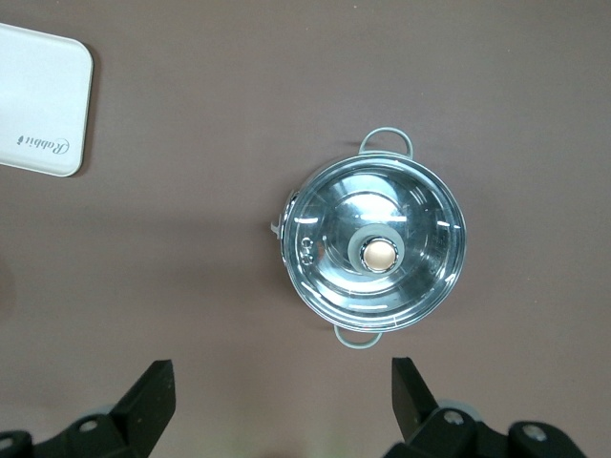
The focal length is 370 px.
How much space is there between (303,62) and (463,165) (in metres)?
0.306

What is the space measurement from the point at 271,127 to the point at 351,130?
130 mm

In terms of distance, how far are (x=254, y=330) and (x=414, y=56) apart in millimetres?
528

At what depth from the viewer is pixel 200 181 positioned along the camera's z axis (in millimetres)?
619

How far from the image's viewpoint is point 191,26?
581 millimetres

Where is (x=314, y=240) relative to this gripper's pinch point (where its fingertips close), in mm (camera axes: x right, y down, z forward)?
(20, -45, 374)

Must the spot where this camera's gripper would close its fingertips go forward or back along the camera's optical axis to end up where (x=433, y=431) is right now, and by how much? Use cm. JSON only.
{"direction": "back", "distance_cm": 6.6}

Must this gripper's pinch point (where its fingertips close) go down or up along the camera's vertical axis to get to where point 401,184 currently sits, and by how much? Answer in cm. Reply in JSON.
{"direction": "up", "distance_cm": 12.3}

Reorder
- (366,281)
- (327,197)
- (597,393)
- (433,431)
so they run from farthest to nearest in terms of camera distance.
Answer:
(597,393) → (366,281) → (327,197) → (433,431)

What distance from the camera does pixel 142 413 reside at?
0.395 feet

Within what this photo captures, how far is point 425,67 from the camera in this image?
0.576 m

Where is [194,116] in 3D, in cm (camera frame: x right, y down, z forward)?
(-18.6, -18.6, 60.3)

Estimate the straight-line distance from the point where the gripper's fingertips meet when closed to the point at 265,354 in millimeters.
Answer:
530

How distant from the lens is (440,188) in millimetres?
474

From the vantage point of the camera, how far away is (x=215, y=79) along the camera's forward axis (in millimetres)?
592

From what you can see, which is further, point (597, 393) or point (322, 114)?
point (597, 393)

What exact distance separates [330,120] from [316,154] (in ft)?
0.189

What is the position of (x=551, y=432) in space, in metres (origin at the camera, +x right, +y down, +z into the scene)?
(0.062, 0.051, 0.093)

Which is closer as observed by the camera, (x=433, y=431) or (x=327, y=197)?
(x=433, y=431)

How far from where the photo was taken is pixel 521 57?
56.8 cm

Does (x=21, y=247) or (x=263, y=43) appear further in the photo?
(x=21, y=247)

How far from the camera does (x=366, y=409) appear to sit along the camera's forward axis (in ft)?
2.207

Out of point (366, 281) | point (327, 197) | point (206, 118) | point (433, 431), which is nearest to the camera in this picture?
point (433, 431)

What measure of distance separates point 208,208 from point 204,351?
261 mm

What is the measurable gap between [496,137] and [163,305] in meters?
0.632

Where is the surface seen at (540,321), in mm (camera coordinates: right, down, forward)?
(402, 157, 633)

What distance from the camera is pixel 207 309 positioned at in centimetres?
65.5
